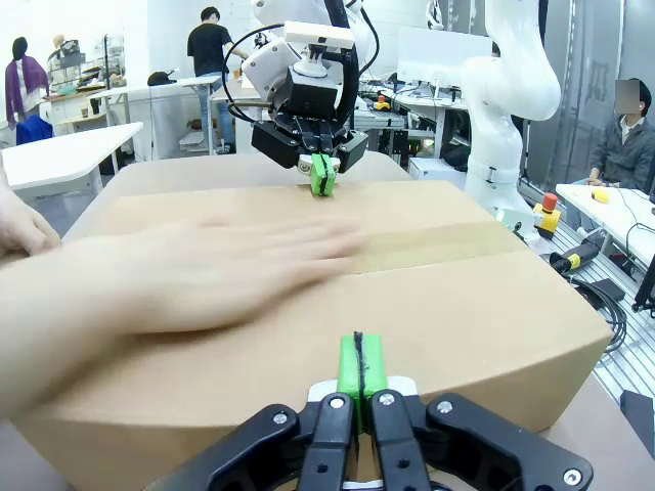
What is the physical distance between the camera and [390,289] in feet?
0.723

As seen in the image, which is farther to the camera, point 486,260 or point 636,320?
point 636,320

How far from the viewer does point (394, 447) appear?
8.2cm

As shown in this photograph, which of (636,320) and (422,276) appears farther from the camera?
(636,320)

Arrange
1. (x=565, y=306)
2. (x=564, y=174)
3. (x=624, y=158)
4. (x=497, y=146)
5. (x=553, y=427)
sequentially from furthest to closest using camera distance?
(x=564, y=174)
(x=624, y=158)
(x=497, y=146)
(x=553, y=427)
(x=565, y=306)

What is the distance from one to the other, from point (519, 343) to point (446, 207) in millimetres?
172

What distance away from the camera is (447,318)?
198 mm

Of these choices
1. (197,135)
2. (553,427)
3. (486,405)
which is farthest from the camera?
(197,135)

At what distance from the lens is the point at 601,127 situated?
7.900ft

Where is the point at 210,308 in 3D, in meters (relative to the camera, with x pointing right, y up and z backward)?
(-0.057, -0.030, -0.179)

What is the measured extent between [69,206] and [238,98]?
81.54 inches

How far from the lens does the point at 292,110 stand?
38.5cm

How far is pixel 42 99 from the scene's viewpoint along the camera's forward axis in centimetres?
292.6

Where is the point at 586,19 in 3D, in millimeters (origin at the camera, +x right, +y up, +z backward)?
(2211, 1923, -2096)

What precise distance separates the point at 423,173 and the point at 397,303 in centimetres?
195.6

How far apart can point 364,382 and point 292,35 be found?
0.349 m

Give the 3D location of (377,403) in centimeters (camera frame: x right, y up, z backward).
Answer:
(1.5, -4.5, -10.0)

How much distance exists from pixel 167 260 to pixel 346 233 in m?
0.132

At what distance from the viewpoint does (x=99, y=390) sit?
0.473ft

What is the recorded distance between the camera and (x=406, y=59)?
2.115 meters

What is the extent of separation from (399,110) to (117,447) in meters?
2.427

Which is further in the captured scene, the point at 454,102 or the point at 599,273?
the point at 454,102

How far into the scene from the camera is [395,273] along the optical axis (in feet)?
0.768
